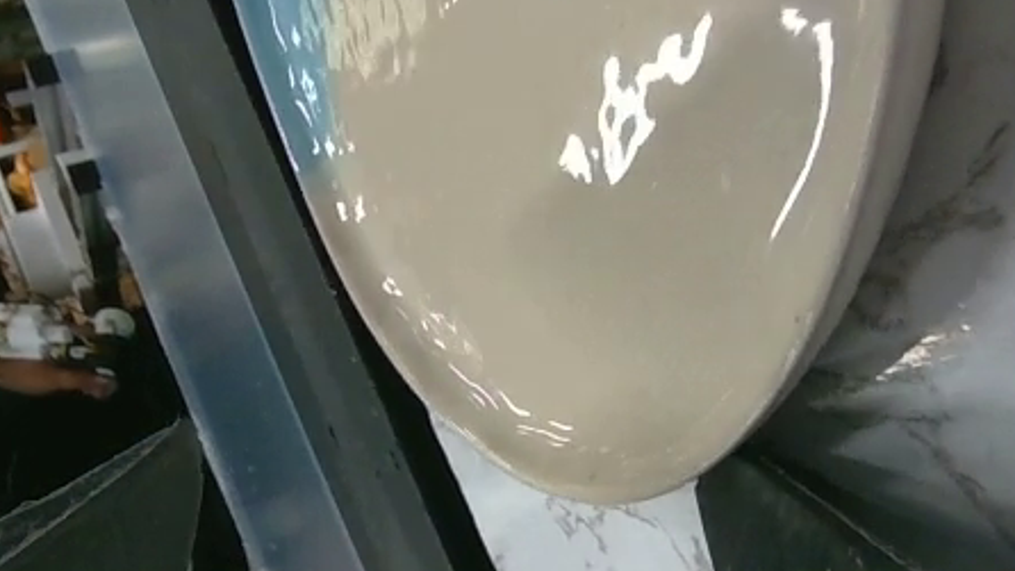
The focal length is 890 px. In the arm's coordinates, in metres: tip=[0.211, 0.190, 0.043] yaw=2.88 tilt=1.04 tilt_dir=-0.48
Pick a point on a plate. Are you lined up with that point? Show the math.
Plate: at (595, 37)
Spot straight below the gripper: (590, 391)
Gap right in the image ≈ -0.011 m
Gap up in the image ≈ 0.060 m
Image right, in the arm's axes = (cos(yaw), sin(yaw)) = (cos(2.88), sin(2.88)) = (-0.966, 0.259)
Image up, in the arm's axes = (-sin(yaw), cos(yaw)) = (-0.259, -0.966)
Move = gap right · image right + gap up · image up = -0.011 · (-0.966, 0.259) + 0.060 · (-0.259, -0.966) = (-0.005, -0.061) m
Target = tip + move = (0.211, 0.190) + (-0.005, -0.061) = (0.206, 0.129) m
Length of the move = √((-0.005)² + (-0.061)²) = 0.061 m
Lined up (within 0.02 m)? 0.061 ≥ 0.02, so no
